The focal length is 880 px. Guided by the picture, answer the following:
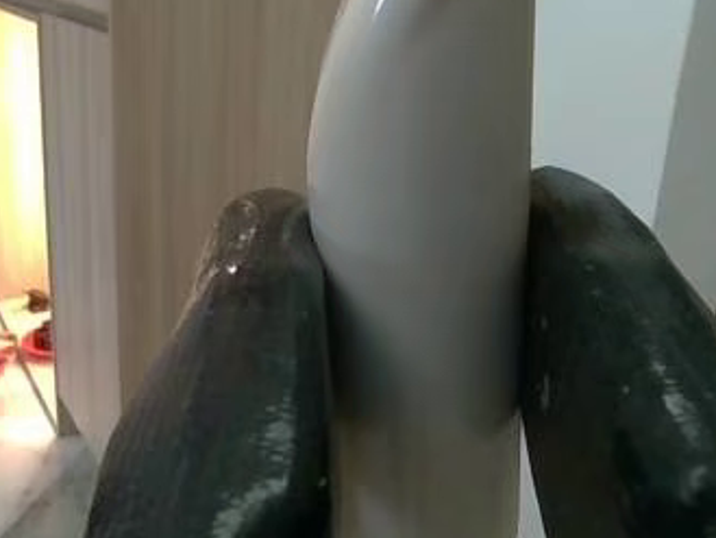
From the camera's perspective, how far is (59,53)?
1.165 metres

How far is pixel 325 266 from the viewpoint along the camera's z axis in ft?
0.264

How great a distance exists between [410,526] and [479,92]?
0.157ft

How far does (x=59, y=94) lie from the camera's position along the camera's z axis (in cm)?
119.4

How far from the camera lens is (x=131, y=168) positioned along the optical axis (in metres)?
1.002

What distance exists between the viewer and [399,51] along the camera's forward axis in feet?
0.228

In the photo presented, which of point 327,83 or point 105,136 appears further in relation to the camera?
point 105,136

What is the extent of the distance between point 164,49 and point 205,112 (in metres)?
0.089

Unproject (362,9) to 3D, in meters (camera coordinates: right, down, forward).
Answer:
(0.000, -0.021, 0.070)

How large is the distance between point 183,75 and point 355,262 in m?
0.966

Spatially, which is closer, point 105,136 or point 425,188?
point 425,188

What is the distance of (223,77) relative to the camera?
102.4 cm

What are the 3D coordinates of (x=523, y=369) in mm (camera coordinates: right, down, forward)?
(16, 9, 85)

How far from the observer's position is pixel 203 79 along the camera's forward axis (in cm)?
101.1

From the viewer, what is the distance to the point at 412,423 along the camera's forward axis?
0.087 meters

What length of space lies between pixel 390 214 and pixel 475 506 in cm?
3.8

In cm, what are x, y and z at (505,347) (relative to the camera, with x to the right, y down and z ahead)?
(1.4, 0.7, 8.5)

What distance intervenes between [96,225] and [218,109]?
22.4 cm

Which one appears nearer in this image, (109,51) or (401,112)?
(401,112)

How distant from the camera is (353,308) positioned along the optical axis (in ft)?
0.266

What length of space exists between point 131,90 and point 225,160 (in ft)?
0.478
